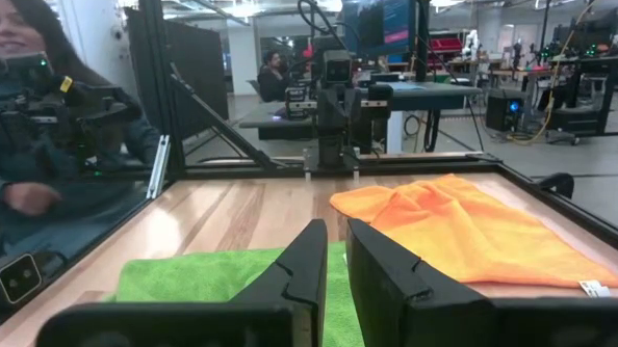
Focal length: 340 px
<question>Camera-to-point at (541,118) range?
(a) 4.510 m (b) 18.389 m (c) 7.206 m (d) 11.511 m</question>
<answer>(a) 4.510 m</answer>
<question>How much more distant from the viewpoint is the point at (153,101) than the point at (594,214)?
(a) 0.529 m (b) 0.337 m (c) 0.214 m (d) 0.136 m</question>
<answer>(c) 0.214 m</answer>
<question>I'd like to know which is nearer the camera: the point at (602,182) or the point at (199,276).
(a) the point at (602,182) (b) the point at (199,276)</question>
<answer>(b) the point at (199,276)</answer>
